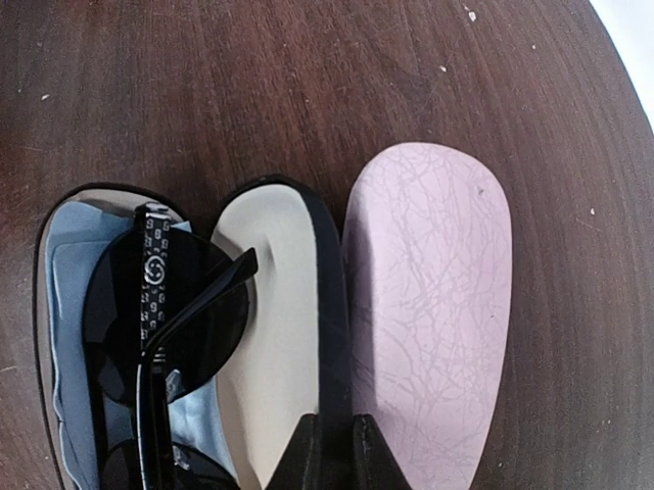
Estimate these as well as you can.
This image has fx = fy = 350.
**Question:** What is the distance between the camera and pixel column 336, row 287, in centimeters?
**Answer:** About 8.5 cm.

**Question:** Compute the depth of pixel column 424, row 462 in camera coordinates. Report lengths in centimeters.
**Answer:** It's about 9.8 cm away.

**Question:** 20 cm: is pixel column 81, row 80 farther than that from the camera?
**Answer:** no

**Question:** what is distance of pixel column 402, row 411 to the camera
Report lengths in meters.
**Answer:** 0.097 m, roughly.

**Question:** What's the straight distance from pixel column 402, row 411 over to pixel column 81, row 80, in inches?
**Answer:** My estimate is 7.6 in.

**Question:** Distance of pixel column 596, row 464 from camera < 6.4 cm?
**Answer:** no

